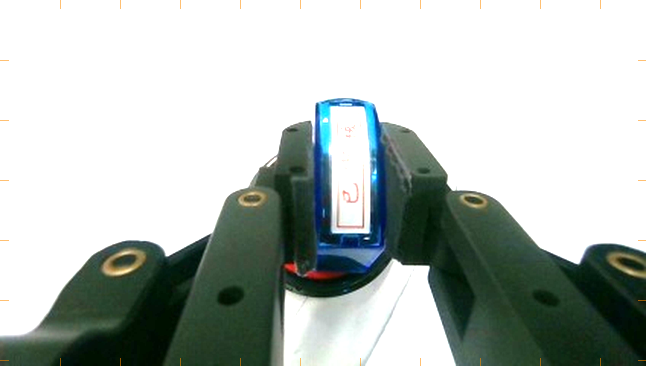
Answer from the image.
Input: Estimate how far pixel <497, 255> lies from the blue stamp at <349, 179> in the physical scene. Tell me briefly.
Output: They're about 2.0 inches apart.
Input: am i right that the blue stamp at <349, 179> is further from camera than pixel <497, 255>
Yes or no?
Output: Yes.
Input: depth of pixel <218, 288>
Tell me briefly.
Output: Pixel <218, 288> sits about 2.2 inches away.
